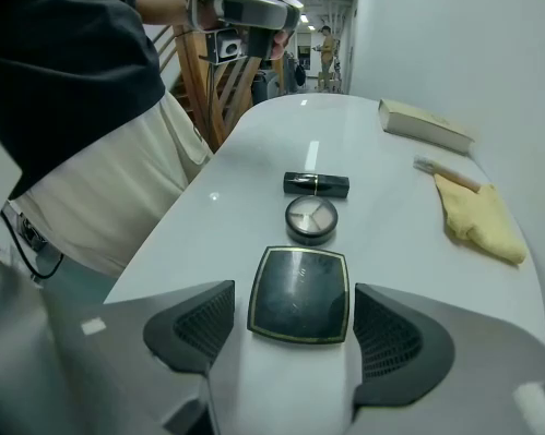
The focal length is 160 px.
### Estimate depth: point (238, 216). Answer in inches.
~7.3 in

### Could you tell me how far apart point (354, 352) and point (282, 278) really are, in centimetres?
~7.8 cm

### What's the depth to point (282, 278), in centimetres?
~11.2 cm

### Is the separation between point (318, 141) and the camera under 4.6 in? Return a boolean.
False

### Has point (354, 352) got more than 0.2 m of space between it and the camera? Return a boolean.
False

